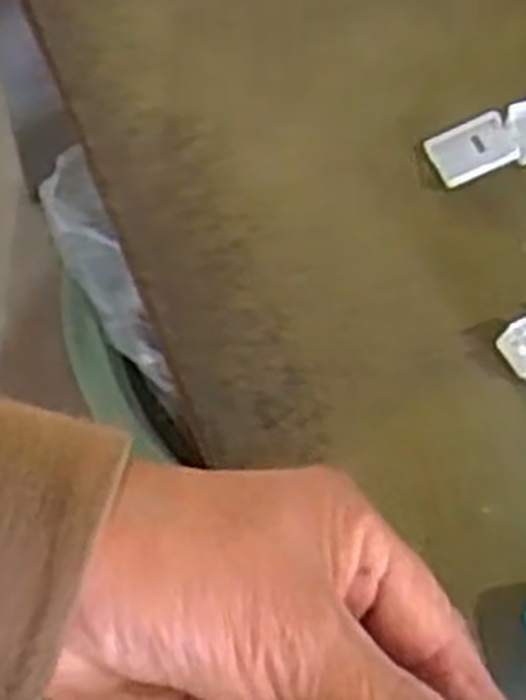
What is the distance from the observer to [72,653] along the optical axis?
0.260 m

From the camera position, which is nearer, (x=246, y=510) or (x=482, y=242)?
(x=246, y=510)

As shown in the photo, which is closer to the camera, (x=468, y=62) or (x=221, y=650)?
(x=221, y=650)

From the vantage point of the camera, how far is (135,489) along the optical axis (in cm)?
26.3

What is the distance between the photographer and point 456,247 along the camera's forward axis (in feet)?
1.247

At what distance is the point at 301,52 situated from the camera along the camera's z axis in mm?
397

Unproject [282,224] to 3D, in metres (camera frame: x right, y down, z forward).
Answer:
(0.006, -0.040, 0.377)

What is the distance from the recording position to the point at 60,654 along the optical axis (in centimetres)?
25.8

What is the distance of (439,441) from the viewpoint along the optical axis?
35.6 cm

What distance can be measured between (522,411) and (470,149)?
0.088m

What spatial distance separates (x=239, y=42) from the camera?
395mm

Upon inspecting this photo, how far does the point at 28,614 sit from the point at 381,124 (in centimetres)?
21.3

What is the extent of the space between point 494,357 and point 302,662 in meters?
0.141

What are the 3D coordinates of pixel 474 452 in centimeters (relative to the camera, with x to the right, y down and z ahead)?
(6.4, 3.1, 35.6)

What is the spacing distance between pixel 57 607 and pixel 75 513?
2.0cm

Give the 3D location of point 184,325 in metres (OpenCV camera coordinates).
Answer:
(-0.024, -0.008, 0.363)

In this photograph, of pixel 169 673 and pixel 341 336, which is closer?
pixel 169 673

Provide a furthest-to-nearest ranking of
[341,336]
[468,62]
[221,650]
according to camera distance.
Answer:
1. [468,62]
2. [341,336]
3. [221,650]

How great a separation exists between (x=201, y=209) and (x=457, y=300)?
86 mm

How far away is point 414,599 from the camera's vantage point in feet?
0.964

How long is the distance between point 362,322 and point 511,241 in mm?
59

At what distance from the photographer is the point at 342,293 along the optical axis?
1.214 ft

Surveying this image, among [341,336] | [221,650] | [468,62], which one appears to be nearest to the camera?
[221,650]
